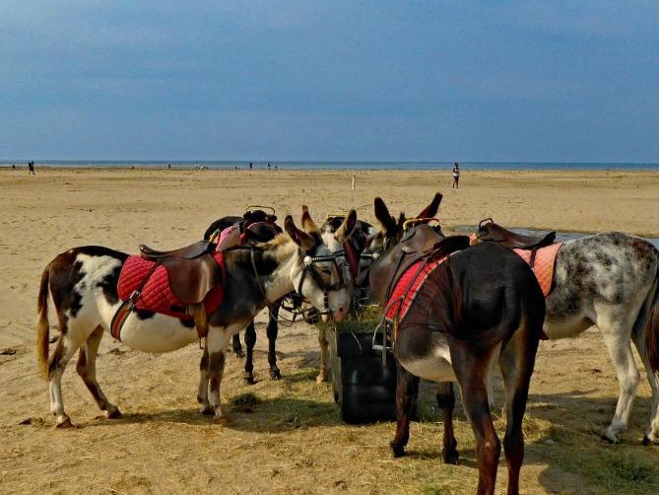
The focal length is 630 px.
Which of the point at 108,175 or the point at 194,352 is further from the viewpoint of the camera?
the point at 108,175

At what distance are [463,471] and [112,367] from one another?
16.8 feet

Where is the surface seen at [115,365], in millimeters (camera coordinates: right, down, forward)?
(-3002, 1634, 8723)

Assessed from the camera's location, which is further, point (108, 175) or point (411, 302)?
point (108, 175)

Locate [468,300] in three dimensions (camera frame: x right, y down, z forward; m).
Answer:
(0.94, 0.35, 4.40)

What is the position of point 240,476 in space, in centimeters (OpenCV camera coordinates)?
(-77, 193, 544)

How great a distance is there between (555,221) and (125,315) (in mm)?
20914

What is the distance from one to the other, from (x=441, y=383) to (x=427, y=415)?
4.79 feet

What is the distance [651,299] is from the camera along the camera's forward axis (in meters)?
6.37

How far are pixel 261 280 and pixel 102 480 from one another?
2.41 metres

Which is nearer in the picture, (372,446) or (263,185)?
(372,446)

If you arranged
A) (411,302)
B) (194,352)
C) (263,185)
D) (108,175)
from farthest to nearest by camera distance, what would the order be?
(108,175), (263,185), (194,352), (411,302)

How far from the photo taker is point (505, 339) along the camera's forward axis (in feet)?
14.4

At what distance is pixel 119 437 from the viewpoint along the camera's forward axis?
6.23 metres

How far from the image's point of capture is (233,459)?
5776 mm

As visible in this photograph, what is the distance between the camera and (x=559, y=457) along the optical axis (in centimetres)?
597

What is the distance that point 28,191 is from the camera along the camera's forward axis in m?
36.6

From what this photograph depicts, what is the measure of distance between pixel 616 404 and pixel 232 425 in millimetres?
4262

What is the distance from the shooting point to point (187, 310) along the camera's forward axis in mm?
6379

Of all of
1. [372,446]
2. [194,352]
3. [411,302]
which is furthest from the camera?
[194,352]

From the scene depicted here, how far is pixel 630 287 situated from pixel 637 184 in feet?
158

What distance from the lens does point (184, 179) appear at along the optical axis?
169ft

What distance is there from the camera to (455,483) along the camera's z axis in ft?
17.6
